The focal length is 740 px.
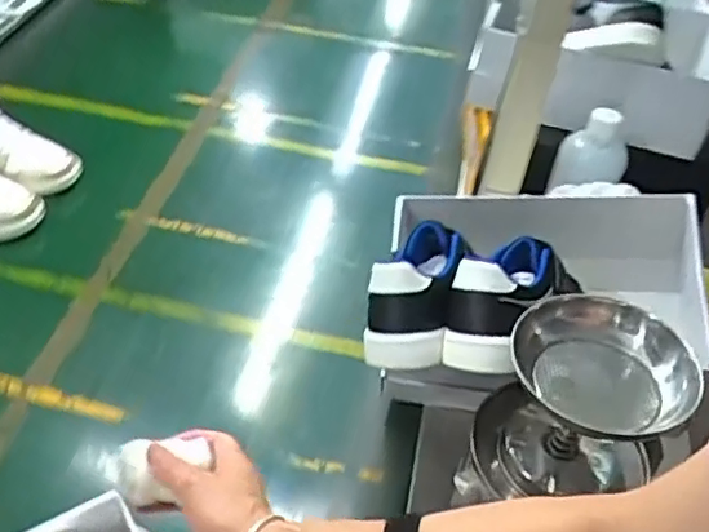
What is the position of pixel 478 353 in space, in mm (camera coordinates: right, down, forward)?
(95, 67, 567)

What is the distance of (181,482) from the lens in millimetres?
487

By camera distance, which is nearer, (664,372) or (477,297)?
(664,372)

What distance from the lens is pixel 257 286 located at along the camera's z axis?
0.981 meters

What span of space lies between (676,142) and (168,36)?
3.453 feet

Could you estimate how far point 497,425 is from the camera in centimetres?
62.1

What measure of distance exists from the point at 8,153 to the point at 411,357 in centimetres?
66.6

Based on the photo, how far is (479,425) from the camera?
24.83 inches

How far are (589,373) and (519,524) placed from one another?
0.570 ft

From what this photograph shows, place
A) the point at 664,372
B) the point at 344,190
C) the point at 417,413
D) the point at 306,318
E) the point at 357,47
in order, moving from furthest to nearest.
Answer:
the point at 357,47 > the point at 344,190 > the point at 306,318 > the point at 417,413 > the point at 664,372

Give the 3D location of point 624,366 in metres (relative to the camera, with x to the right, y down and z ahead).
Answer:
(0.205, 0.076, 0.563)

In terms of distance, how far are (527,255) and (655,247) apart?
0.210 m

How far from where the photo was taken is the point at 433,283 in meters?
0.620

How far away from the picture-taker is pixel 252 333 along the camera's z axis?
0.884 metres

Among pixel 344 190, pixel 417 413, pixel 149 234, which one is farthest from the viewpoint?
pixel 344 190

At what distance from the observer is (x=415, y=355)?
620 millimetres

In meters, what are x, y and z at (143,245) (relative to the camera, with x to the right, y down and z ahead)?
(-0.274, -0.026, 0.968)

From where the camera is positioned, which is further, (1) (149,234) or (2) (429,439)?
(1) (149,234)

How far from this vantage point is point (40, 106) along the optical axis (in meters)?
1.266

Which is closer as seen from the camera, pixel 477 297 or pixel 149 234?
pixel 477 297

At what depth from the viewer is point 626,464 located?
574mm

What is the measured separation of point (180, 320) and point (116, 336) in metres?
0.089

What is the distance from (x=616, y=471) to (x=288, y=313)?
0.465 m
